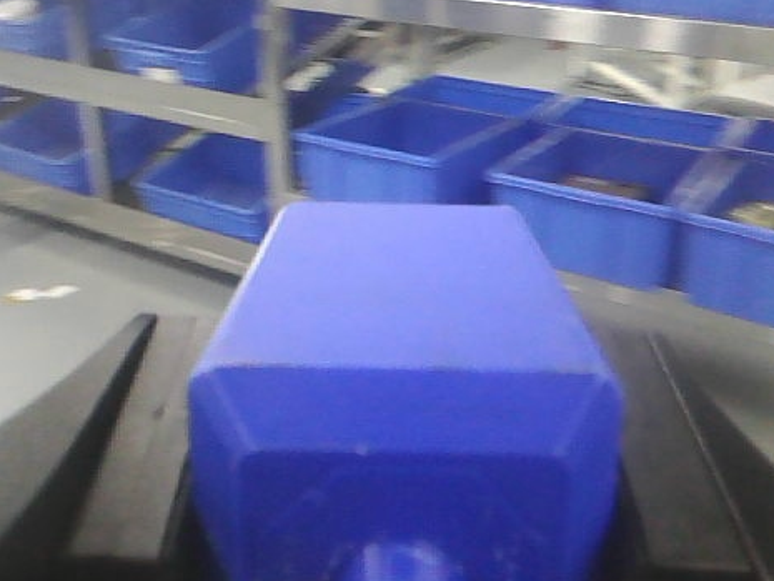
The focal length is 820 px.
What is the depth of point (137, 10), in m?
2.248
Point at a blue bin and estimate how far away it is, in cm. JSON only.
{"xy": [208, 188], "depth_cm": 243.0}
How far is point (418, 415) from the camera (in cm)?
7.9
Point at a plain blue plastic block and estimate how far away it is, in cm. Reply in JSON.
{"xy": [405, 398], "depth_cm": 8.0}
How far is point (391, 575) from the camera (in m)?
0.077
